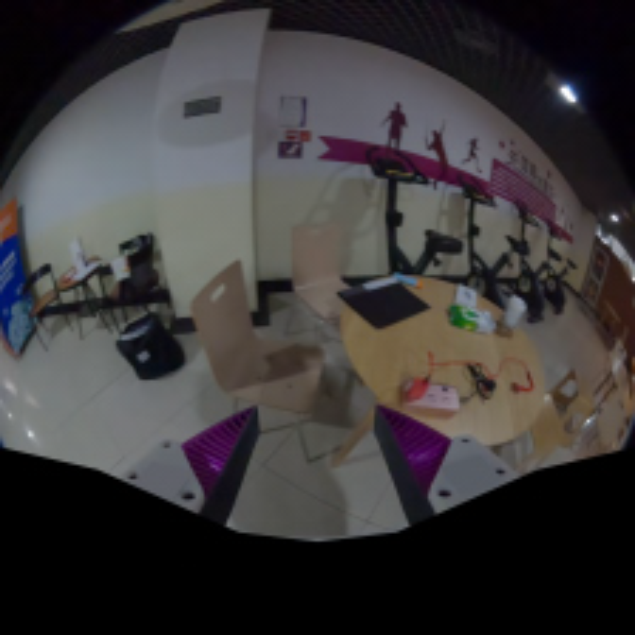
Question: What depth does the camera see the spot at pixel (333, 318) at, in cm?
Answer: Approx. 144.8 centimeters.

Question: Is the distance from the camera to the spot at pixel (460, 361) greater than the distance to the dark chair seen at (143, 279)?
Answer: No.

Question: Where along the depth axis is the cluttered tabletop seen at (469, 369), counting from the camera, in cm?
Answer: Approx. 67.9 centimeters.

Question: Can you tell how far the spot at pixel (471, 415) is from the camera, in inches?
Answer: Approx. 21.3 inches.

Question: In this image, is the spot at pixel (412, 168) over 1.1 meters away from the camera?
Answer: Yes.

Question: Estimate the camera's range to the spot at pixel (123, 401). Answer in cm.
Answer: Approx. 118.4 centimeters.

